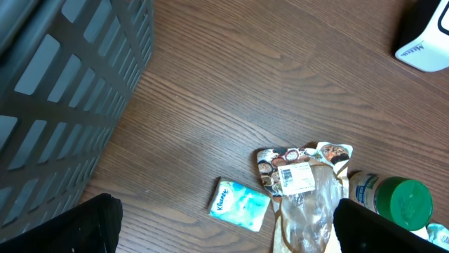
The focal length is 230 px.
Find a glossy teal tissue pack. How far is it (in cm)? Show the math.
Location: (239, 204)
Endpoints: (214, 195), (264, 213)
Apparent size = sqrt((264 - 214)^2 + (213 - 195)^2) = 53 px
Physical size ≈ 7.4 cm
Depth = focal length * physical size / apparent size = 230 * 7.4 / 53 = 32.1 cm
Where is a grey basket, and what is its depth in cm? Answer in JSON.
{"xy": [77, 46], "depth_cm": 12.4}
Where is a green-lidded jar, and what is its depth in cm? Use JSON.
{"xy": [395, 196], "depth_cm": 28.9}
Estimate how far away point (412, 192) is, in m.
0.29
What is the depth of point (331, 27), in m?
0.39
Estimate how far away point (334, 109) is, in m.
0.38
